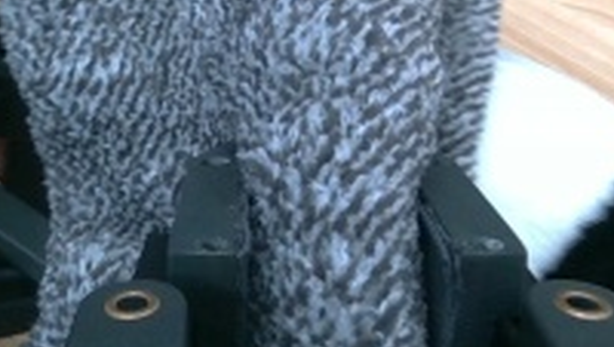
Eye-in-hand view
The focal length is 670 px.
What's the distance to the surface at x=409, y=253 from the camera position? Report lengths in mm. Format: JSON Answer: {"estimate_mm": 80}
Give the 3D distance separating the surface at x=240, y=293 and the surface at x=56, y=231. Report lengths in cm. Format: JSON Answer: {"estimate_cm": 4.3}
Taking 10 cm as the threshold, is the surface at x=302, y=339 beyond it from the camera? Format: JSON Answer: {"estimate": false}
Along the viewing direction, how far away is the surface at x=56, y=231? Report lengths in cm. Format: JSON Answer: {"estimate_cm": 10.2}
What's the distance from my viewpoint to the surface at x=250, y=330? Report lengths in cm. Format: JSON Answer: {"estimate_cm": 8.0}
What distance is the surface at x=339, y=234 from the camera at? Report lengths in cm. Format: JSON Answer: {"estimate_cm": 7.8}
